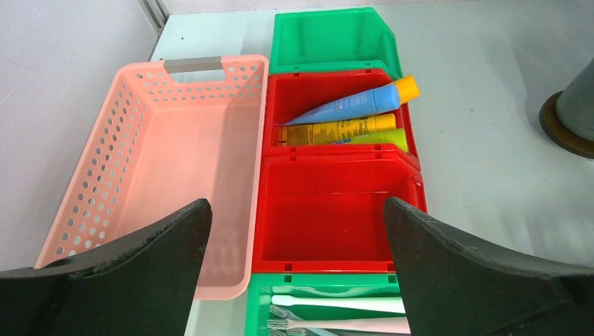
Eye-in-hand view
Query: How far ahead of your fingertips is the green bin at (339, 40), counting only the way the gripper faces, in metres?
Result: 0.367 m
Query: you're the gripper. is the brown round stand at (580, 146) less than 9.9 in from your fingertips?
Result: No
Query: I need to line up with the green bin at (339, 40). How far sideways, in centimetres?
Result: 6.4 cm right
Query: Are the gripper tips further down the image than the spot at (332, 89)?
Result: Yes
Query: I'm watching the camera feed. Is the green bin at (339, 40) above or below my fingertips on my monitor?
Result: Above
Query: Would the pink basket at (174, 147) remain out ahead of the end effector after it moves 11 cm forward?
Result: Yes
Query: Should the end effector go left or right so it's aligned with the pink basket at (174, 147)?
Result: Left
